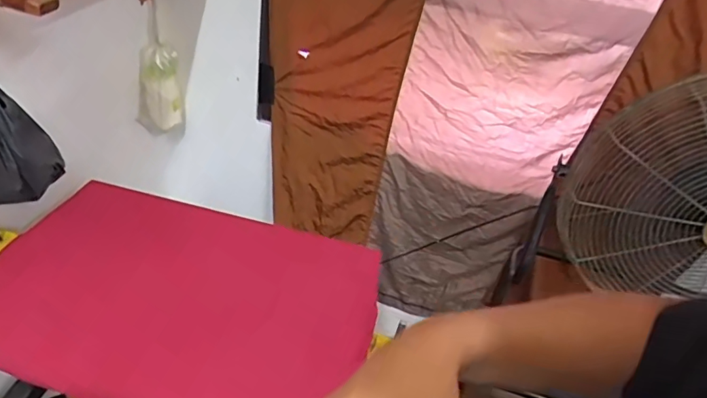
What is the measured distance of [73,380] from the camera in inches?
25.56

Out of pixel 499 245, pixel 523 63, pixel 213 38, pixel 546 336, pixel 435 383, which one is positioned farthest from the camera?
pixel 499 245

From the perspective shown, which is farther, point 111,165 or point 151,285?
point 111,165

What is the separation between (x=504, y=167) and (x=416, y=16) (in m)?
0.446

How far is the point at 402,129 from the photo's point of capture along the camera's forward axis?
51.45 inches

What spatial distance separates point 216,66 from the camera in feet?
4.364

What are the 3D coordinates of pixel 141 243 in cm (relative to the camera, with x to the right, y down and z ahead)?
(-33.9, 7.2, 77.5)

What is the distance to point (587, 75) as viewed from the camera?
1179mm

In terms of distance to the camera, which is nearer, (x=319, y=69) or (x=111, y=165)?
(x=319, y=69)

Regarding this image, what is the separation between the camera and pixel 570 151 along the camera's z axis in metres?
1.255

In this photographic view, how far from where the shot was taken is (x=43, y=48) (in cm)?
118.7

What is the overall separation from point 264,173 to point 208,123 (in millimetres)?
217

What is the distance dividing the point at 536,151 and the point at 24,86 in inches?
50.56

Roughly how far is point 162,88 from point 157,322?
813 millimetres

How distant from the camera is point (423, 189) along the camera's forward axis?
54.74 inches

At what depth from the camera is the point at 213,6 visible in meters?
1.256

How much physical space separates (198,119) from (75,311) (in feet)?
2.793

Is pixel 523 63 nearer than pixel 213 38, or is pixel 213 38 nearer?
pixel 523 63

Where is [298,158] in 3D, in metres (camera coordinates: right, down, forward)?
(-0.159, -0.115, 1.434)

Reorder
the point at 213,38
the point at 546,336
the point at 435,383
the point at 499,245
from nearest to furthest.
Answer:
the point at 435,383 < the point at 546,336 < the point at 213,38 < the point at 499,245

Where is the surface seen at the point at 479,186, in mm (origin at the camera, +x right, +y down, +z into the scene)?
(325, -32, 1348)

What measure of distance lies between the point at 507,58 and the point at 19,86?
3.851 feet

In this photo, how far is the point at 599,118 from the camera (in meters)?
1.225
